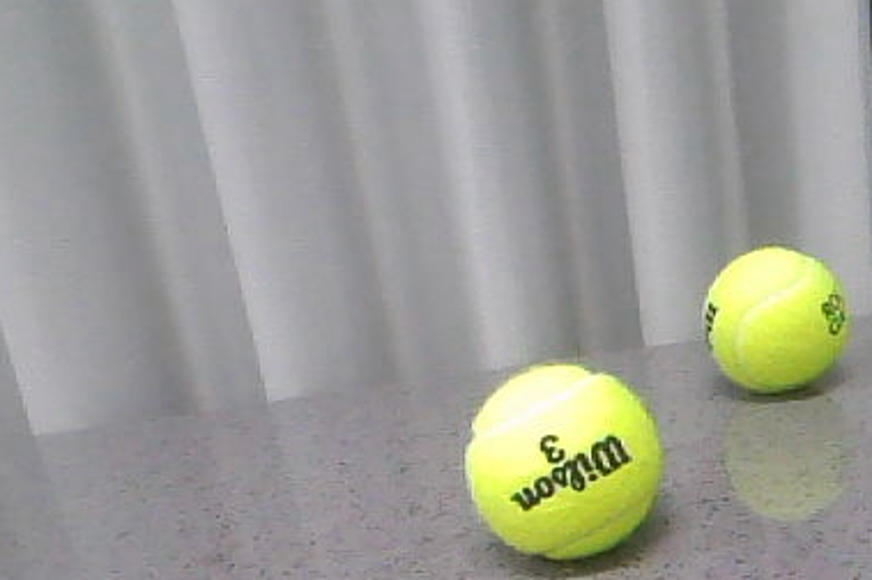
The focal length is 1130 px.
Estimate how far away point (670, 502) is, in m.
0.43
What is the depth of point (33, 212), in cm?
63.3
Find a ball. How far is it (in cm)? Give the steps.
Location: (562, 459)
Endpoints: (465, 461), (661, 461)
Span in pixels = 661 − 465 = 196 px
True span ≈ 6.7 cm
Depth = focal length × true span / span in pixels = 1130 × 6.7 / 196 = 38.6 cm
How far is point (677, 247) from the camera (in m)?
0.66
